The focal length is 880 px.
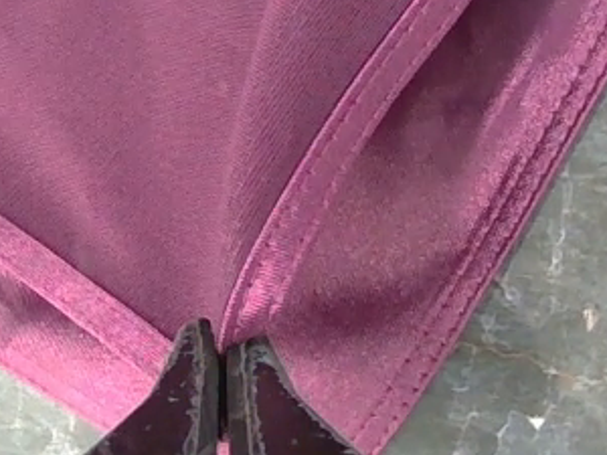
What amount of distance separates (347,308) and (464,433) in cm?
3.9

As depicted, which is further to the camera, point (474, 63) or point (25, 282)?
point (25, 282)

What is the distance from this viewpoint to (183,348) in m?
0.129

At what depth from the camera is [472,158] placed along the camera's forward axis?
0.174 metres

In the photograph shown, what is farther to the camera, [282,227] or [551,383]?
[551,383]

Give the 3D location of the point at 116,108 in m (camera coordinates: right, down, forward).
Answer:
(-0.041, -0.026, 0.188)

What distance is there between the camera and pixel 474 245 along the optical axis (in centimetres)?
17.7

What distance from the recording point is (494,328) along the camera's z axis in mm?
184

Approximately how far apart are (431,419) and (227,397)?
0.085 metres

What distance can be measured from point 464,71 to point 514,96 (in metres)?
0.011

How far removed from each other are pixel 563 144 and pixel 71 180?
10.3cm

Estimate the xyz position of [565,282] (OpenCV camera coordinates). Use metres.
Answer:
(0.052, 0.011, 0.180)

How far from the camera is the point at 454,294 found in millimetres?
178

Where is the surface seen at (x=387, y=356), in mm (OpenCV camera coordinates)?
(17, 26, 180)

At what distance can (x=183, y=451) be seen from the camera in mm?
89

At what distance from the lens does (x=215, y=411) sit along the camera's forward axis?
0.356 ft

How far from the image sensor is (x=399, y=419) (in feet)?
0.601

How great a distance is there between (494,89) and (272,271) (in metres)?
0.057

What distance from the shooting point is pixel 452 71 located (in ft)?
0.559

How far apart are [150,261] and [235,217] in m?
0.026
